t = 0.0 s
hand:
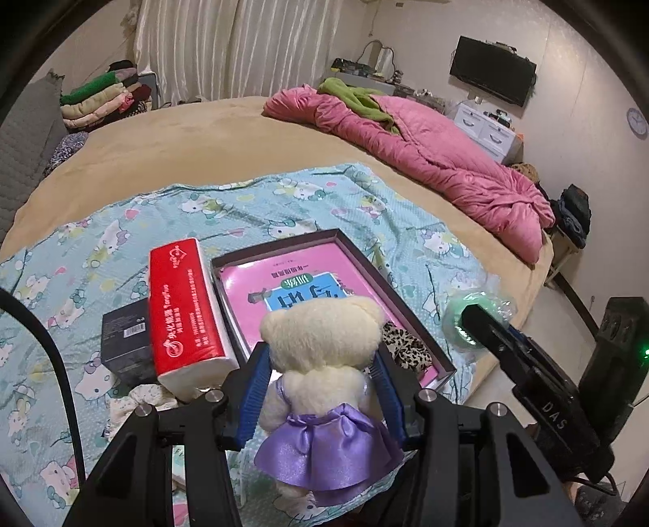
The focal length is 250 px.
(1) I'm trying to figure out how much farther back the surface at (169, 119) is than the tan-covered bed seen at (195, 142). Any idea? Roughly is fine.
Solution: Approx. 8 inches.
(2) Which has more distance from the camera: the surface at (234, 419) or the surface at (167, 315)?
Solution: The surface at (167, 315).
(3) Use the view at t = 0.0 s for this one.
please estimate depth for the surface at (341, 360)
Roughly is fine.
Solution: Approx. 4 inches.
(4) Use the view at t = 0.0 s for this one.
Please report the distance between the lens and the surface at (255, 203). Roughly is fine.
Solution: Approx. 19 inches.
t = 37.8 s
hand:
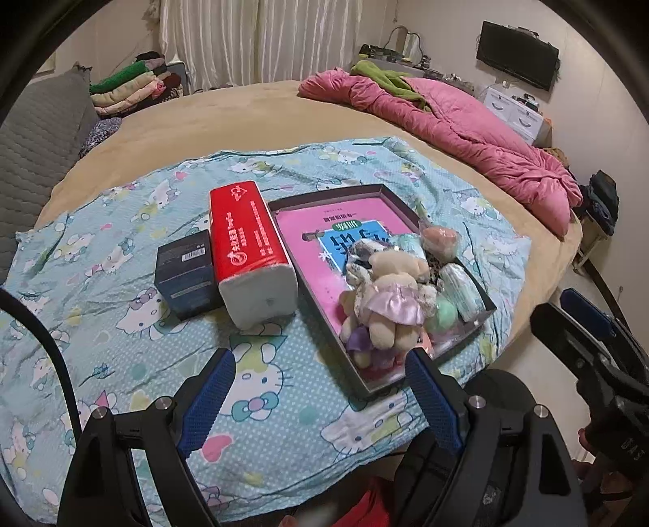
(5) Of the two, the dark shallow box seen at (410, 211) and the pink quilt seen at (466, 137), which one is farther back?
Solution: The pink quilt.
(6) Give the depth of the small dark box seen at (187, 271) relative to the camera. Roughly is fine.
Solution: Approx. 9 inches.
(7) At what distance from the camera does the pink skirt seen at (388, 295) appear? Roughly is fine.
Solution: Approx. 8 inches.
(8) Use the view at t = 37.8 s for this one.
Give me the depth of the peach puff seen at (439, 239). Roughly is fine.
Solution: Approx. 12 inches.
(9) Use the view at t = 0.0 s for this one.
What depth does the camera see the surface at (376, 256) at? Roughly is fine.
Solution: Approx. 17 inches.
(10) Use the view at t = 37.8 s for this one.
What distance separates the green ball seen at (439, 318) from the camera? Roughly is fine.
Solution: Approx. 10 inches.
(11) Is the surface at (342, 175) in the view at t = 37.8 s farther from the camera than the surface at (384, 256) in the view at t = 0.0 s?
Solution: Yes.
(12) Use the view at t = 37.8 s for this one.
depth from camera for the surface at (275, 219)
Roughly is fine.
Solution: Approx. 14 inches.
